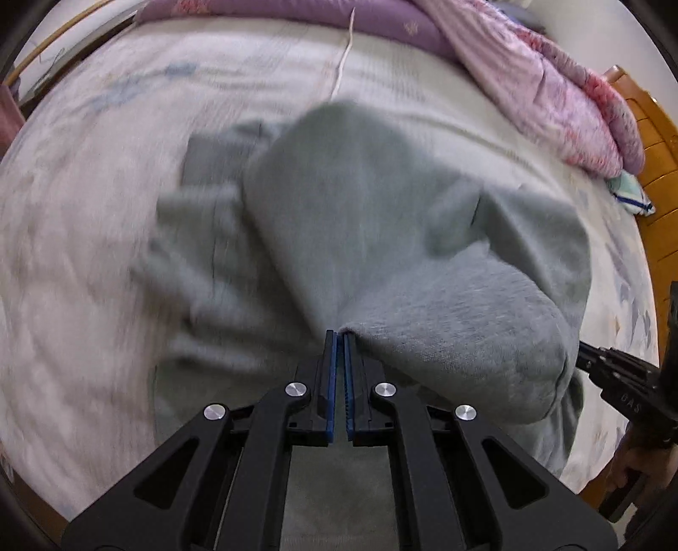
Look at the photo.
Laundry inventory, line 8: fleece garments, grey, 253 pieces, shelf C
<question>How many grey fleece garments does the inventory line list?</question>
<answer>253 pieces</answer>
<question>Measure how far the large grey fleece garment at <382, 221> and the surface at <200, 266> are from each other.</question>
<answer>distance from the large grey fleece garment at <382, 221> to the surface at <200, 266> is roughly 0.102 meters</answer>
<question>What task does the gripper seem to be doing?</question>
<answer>Handling or folding clothing</answer>
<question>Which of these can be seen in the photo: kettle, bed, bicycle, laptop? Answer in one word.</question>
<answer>Bed</answer>
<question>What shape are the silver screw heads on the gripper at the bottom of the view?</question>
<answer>The silver screw heads are round.</answer>
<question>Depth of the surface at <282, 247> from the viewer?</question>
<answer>Seen from the camera, the surface at <282, 247> lies at a depth of 0.109 meters.</answer>
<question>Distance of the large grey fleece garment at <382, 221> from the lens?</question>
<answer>The large grey fleece garment at <382, 221> lies at roughly 0.123 meters from the camera.</answer>
